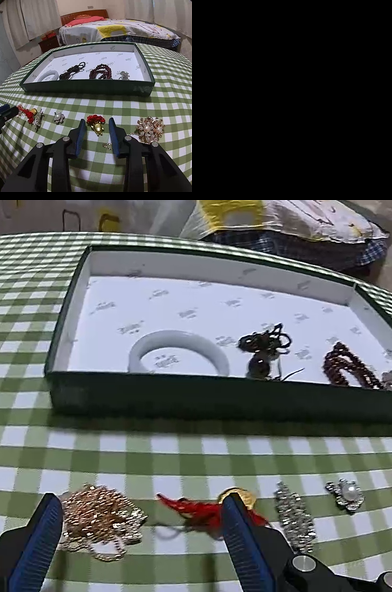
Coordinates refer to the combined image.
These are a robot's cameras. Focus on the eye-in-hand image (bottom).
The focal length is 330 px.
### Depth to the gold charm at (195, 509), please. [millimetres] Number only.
145

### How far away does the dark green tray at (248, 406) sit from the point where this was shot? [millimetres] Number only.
194

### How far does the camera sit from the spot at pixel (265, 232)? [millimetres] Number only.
680

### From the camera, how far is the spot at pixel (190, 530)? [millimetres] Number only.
146

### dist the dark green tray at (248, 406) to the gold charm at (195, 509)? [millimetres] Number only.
74

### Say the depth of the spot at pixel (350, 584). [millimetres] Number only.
72

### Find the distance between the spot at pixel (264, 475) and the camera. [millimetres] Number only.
178

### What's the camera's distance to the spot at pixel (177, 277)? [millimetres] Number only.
339

